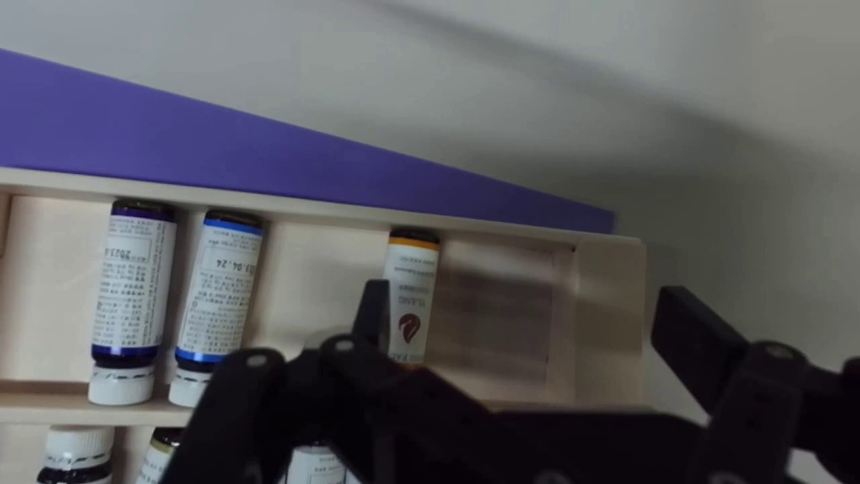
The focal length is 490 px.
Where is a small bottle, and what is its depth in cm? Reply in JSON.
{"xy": [142, 226], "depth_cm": 19.4}
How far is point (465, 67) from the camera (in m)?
0.255
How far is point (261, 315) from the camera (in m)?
0.222
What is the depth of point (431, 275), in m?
0.223
